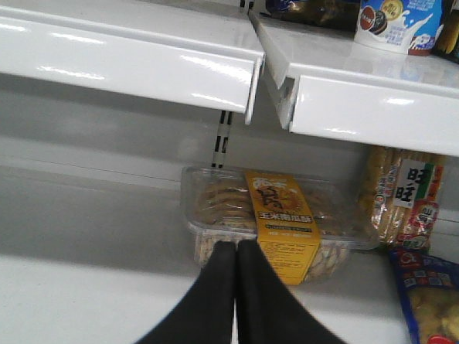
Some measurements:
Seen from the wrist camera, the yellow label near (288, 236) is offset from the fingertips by 6.1 centimeters right.
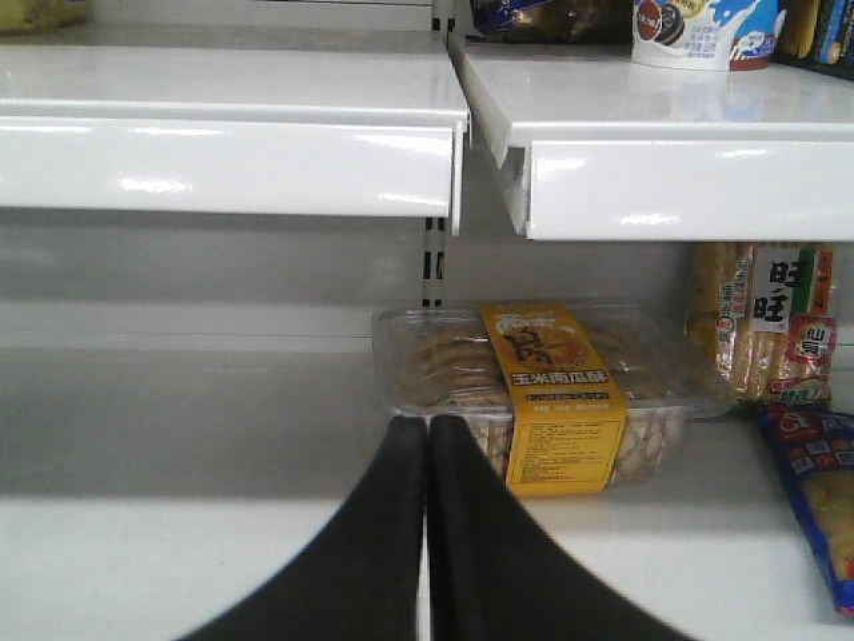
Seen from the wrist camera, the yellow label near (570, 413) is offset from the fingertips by 9.4 centimeters right.
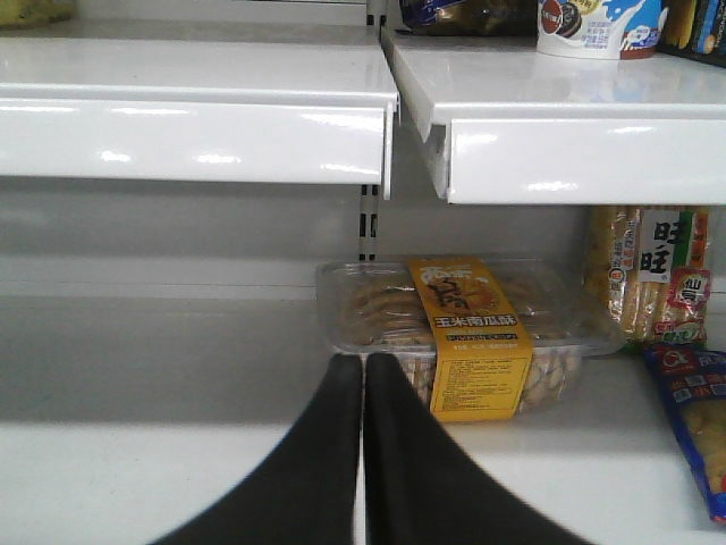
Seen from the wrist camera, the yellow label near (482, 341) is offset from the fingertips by 9.3 centimeters right.
